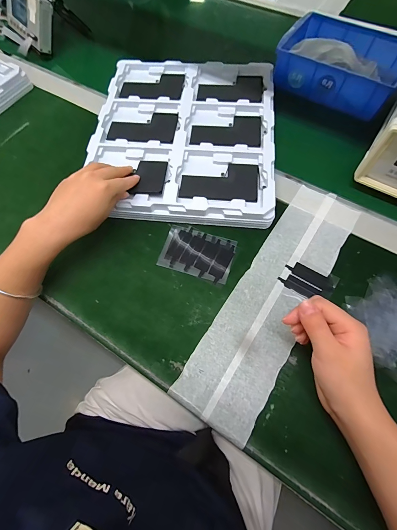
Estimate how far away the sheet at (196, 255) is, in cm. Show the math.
Opposite edges: (164, 243), (231, 264)
Physical size ≈ 9.5 cm
Size in pixels = √((231 − 164)² + (264 − 243)²) = 70 px
Focal length ≈ 270 px
Distance = focal length × physical size / size in pixels = 270 × 9.5 / 70 = 36.6 cm
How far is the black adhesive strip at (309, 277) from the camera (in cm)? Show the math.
Opposite edges: (285, 266), (333, 287)
Physical size ≈ 6.8 cm
Size in pixels = √((333 − 285)² + (287 − 266)²) = 52 px
Distance = focal length × physical size / size in pixels = 270 × 6.8 / 52 = 35.3 cm
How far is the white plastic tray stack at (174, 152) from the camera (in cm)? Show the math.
Opposite edges: (86, 149), (275, 149)
Physical size ≈ 30.2 cm
Size in pixels = 275 − 86 = 189 px
Distance = focal length × physical size / size in pixels = 270 × 30.2 / 189 = 43.1 cm
